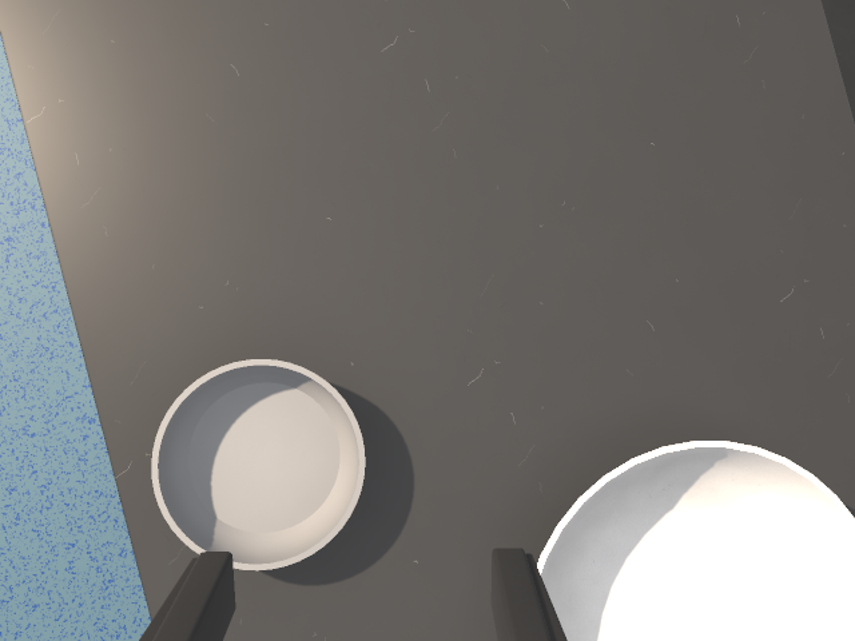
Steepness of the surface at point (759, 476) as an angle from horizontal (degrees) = 58
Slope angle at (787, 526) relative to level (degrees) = 50
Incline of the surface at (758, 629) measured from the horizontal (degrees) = 33
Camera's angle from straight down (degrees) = 8
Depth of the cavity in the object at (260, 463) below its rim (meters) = 0.02
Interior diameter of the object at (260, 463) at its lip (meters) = 0.09
